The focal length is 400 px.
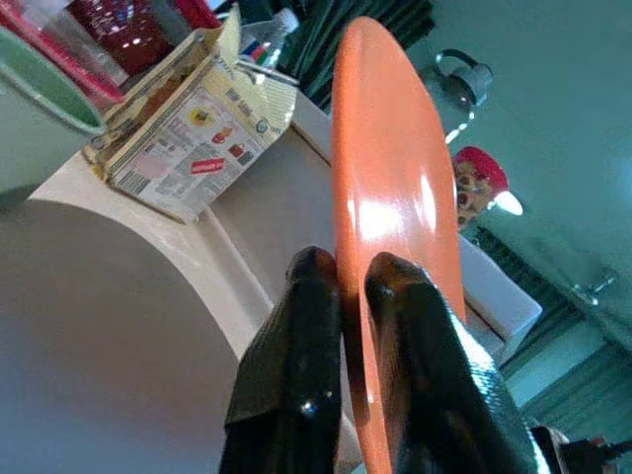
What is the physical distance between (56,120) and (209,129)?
228 mm

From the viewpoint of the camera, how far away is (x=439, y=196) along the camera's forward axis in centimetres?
24.0

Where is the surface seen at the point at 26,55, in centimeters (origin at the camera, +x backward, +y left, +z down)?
(-24.4, 17.9, -11.1)

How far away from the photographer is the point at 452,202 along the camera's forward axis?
0.258 meters

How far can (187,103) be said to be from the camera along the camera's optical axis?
1.344ft

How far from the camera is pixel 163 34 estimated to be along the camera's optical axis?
0.443m

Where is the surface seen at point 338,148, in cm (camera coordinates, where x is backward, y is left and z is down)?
(-9.5, -0.4, -2.1)

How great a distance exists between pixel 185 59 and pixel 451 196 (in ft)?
1.054

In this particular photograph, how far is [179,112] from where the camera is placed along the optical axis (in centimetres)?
41.0

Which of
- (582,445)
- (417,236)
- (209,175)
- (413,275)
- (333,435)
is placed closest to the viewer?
(333,435)

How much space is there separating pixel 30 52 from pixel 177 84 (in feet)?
0.608

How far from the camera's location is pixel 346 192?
0.093 m

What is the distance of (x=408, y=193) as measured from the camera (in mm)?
198

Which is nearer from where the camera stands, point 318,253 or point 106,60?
point 318,253

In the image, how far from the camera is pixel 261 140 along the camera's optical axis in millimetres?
498

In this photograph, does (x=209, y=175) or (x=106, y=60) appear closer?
(x=106, y=60)

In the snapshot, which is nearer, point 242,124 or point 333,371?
point 333,371

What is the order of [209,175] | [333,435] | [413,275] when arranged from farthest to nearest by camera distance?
[209,175], [413,275], [333,435]

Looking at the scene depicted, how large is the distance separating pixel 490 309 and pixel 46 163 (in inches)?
14.13

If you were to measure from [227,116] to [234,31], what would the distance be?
0.307 feet

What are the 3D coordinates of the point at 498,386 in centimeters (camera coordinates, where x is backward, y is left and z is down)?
(-6.3, -2.8, 2.4)

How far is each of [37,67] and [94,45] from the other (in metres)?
0.173

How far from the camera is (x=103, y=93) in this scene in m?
0.327
